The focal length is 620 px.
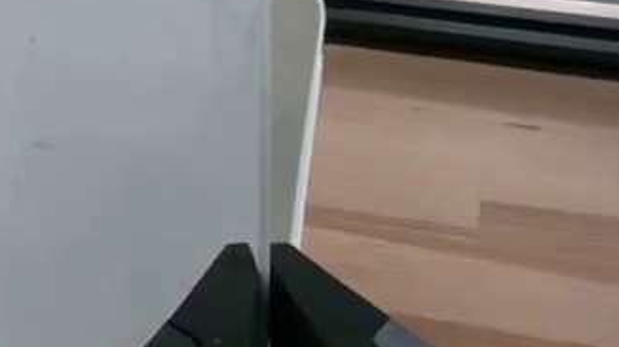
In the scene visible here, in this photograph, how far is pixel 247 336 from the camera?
7.0cm

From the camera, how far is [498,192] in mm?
286

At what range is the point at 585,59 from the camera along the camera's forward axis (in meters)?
0.310

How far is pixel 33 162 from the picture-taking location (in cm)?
17.4

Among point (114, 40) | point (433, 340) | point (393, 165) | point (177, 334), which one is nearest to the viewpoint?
point (177, 334)

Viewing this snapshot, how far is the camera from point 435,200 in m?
0.283

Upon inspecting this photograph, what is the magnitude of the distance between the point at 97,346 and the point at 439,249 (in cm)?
15.4

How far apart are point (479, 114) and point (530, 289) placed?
82 millimetres

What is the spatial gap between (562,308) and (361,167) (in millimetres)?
98

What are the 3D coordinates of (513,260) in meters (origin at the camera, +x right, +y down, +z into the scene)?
(0.083, 0.036, 0.274)

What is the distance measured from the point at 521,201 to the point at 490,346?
6.5 centimetres

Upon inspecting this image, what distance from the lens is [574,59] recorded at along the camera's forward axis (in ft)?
1.020

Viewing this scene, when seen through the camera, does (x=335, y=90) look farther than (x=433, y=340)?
Yes

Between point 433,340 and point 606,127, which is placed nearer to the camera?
point 433,340

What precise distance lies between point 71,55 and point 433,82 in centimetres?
18.5

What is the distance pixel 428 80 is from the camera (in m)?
0.307

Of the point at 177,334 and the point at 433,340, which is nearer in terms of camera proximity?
the point at 177,334

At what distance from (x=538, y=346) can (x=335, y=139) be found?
4.70 inches

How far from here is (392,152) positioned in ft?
0.959

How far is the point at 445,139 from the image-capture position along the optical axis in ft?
0.966

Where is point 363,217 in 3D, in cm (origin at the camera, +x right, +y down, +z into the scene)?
(2.3, 1.9, 28.0)

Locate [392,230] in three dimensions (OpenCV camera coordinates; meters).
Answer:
(0.034, 0.025, 0.277)

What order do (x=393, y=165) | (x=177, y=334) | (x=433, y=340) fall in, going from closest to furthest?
1. (x=177, y=334)
2. (x=433, y=340)
3. (x=393, y=165)
